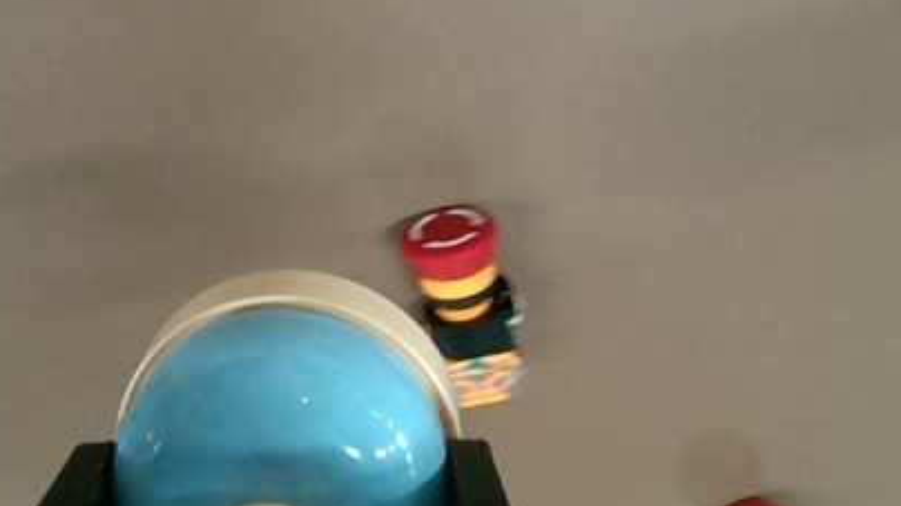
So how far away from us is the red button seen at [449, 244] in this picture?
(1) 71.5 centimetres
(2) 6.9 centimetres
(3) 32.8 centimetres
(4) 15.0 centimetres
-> 3
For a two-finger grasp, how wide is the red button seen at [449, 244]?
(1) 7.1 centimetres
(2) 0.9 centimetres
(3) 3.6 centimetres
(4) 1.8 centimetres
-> 3
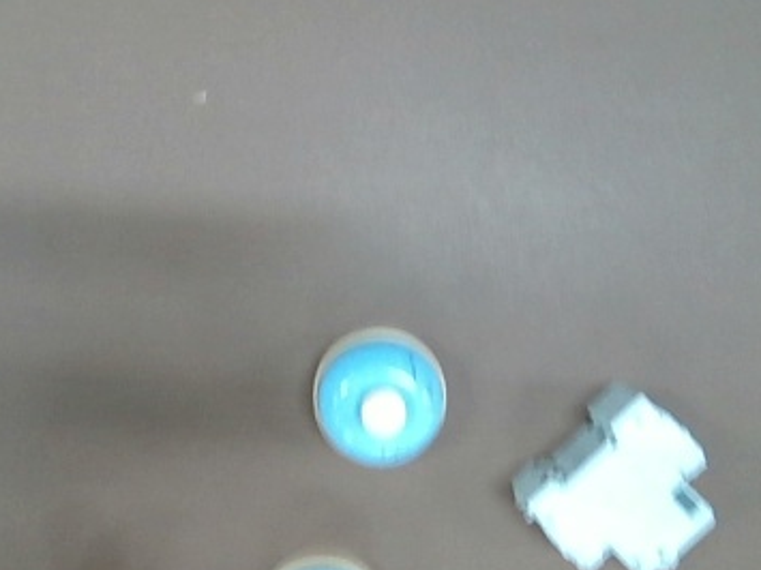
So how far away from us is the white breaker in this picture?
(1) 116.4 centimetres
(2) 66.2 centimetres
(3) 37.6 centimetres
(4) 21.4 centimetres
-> 3
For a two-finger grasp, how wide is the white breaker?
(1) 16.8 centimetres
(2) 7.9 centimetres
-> 2
